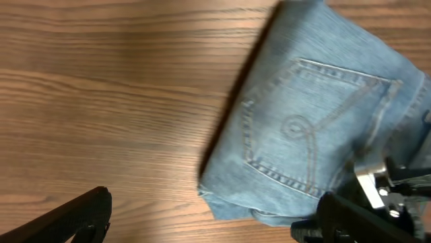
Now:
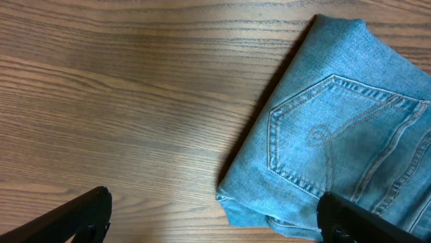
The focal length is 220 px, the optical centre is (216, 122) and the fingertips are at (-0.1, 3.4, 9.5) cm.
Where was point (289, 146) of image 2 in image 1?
[263, 137]
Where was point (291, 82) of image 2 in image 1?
[259, 70]
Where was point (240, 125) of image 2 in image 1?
[215, 118]
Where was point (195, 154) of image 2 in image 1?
[173, 151]
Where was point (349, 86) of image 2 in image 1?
[322, 71]
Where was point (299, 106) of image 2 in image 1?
[268, 95]
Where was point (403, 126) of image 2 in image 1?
[379, 109]
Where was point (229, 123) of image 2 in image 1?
[204, 116]
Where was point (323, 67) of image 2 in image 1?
[287, 51]
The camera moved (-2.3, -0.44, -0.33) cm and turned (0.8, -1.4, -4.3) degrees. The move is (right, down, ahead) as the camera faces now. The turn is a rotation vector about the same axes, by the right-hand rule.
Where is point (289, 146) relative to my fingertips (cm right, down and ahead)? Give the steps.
Match in image 1: (263, 137)
Lens distortion: small
With the camera's turn undone = (263, 137) rotated by (-0.8, 1.4, 4.3) degrees = (267, 144)
Disparity in x = 267 - 289 = -22 px
Pixels from centre = 267 - 216 = 51 px
Depth = (focal length * move right - pixels from centre * move ahead) / disparity = (220 * (-2.3) - 51 * (-0.33)) / (-22) = (-506 - (-16.83)) / (-22) = -489.17 / (-22) = 22.2 cm
Right of the camera = (x - centre x) * depth / focal length = (289 - 216) * 22.2 / 220 = 7.4 cm
Down from the camera = (y - centre y) * depth / focal length = (146 - 122) * 22.2 / 220 = 2.4 cm
From the fingertips = (right, down, depth) - fingertips = (7.4, 2.4, 22.2) - (-0.1, 3.4, 9.5) = (7.5, -1.0, 12.7) cm
Between the fingers? no
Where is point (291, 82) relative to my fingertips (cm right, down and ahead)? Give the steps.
Match in image 1: (259, 70)
Lens distortion: small
With the camera's turn undone = (259, 70) rotated by (-0.8, 1.4, 4.3) degrees = (268, 77)
Disparity in x = 268 - 291 = -23 px
Pixels from centre = 268 - 216 = 52 px
Depth = (focal length * move right - pixels from centre * move ahead) / disparity = (220 * (-2.3) - 52 * (-0.33)) / (-23) = (-506 - (-17.16)) / (-23) = -488.84 / (-23) = 21.3 cm
Right of the camera ≈ 7.4 cm
Down from the camera ≈ -3.8 cm
From the fingertips = (right, down, depth) - fingertips = (7.4, -3.8, 21.3) - (-0.1, 3.4, 9.5) = (7.5, -7.2, 11.8) cm
Between the fingers? no
